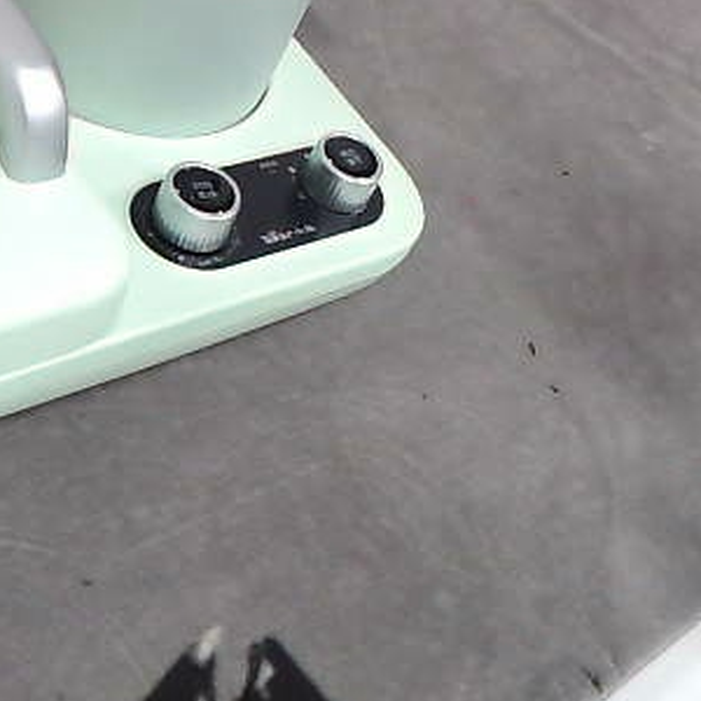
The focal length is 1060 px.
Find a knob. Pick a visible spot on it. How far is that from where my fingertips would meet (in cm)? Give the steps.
Where the fingertips would meet: pixel (243, 676), depth ≈ 12.3 cm
Knob: pixel (199, 199), depth ≈ 42.3 cm
Ahead = object depth − fingertip depth = 42.3 − 12.3 = 30.0 cm
Right of the fingertips ≈ -1.5 cm
Down from the fingertips ≈ -11.8 cm
Distance = √(ahead² + right² + down²) = √(30.0² + (-1.5)² + (-11.8)²) = 32.3 cm
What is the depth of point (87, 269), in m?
0.36
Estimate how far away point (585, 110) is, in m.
0.72
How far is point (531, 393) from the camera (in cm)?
54.1
